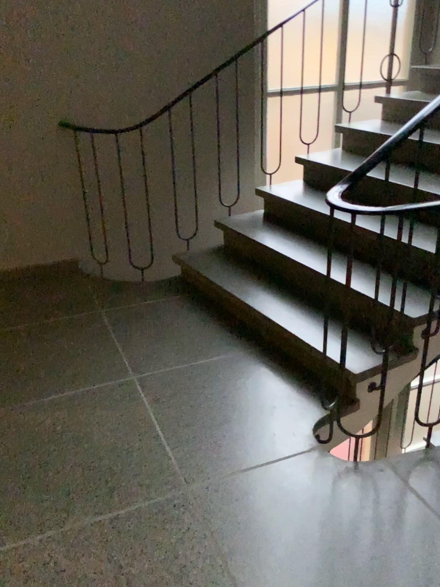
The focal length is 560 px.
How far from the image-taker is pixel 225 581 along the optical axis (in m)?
1.55

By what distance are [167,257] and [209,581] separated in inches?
89.1

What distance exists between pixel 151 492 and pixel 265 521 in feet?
1.28

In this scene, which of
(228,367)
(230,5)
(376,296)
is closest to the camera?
(376,296)

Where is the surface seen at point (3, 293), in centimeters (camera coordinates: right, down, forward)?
(-129, 0, 332)

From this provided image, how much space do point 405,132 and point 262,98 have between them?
147 cm

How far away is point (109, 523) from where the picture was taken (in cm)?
174

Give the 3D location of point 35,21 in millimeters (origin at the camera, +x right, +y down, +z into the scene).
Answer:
(-1007, -1483, 3033)

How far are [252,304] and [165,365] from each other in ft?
1.70

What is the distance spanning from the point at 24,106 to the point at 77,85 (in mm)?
327

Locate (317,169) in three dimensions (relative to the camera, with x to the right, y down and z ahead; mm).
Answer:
(605, -764, 3456)

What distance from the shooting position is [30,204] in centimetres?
339

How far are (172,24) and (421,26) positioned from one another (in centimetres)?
203

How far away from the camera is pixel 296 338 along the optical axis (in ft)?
8.03

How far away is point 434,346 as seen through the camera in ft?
6.16

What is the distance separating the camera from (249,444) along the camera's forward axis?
2065 millimetres

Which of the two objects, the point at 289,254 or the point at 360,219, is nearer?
the point at 360,219

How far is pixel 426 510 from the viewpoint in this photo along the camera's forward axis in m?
1.75

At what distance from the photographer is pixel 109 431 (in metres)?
2.15

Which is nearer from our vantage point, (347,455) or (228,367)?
(347,455)

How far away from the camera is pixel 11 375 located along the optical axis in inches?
99.0

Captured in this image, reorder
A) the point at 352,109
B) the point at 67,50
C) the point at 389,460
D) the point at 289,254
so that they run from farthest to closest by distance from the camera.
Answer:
the point at 352,109, the point at 67,50, the point at 289,254, the point at 389,460

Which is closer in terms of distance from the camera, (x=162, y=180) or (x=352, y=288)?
(x=352, y=288)
